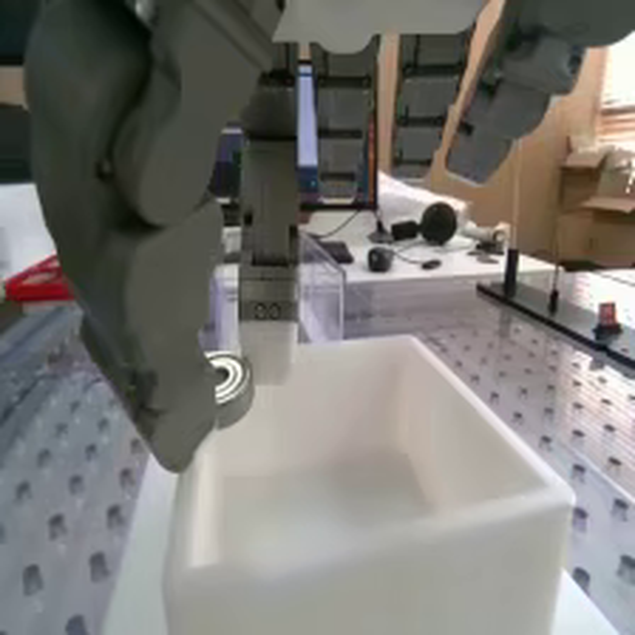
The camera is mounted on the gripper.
distance camera the white container seen at column 369, row 545
(in centimetres) Its depth is about 9.8 cm.
Estimate the camera's range to point column 528, row 208. (in centimetres) 313.5 cm or so.
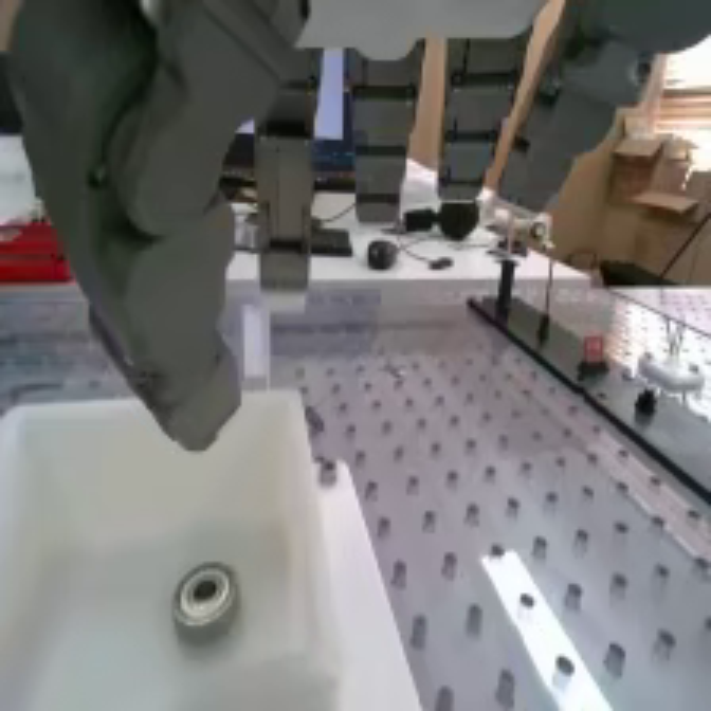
distance camera point column 411, row 296
(in centimetres) Its depth is about 52.6 cm.
Estimate the camera's range to the container seen at column 80, row 493. (in centimetres) 18.3 cm or so.
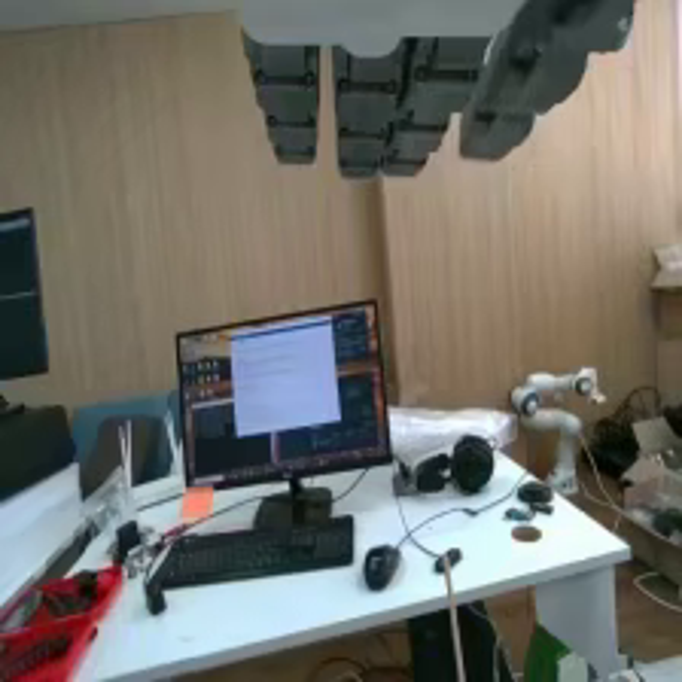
distance camera the monitor seen at column 284, row 391
(in centimetres) Its depth is about 108.7 cm.
Estimate the camera's range to point column 22, row 607. (in centimetres) 84.6 cm or so.
